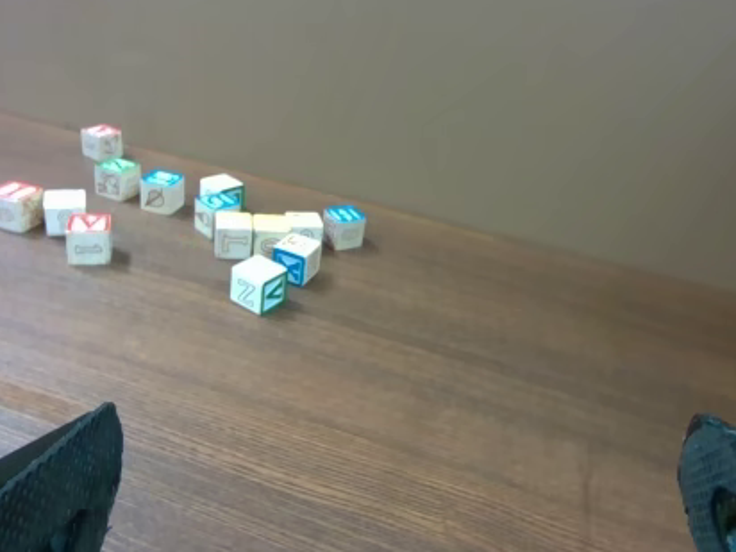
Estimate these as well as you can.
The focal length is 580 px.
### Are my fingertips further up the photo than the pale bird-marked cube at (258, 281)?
No.

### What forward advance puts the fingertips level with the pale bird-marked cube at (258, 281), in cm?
29.4 cm.

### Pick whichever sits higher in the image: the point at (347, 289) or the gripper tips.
The point at (347, 289).

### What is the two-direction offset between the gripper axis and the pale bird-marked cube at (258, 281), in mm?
106 mm left / 138 mm down.

